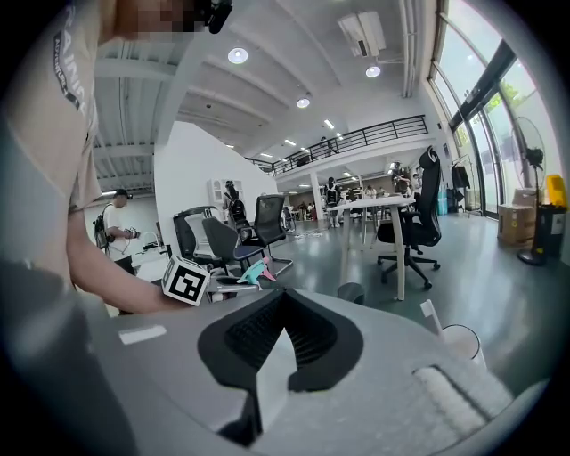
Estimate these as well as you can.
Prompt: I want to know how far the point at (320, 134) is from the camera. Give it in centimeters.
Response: 651.9

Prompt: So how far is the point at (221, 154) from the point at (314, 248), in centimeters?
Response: 344.2

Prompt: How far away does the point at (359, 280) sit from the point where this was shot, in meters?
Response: 1.131

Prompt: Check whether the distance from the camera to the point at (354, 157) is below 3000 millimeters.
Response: No.

